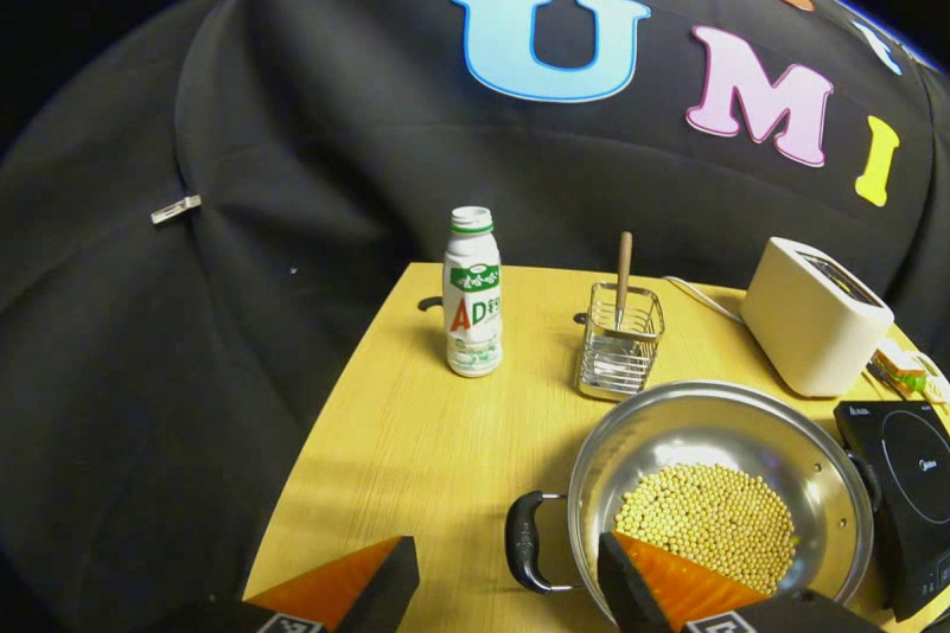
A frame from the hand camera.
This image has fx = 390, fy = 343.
Input: For my lab report, what is the width of the white bottle at (x=472, y=293)?
Output: ~2.2 inches
Input: Find the depth of the wooden table at (x=448, y=468).
Output: ~13.1 inches
Input: What distance separates the pot at (x=721, y=493) from the camera?
Output: ~12.1 inches
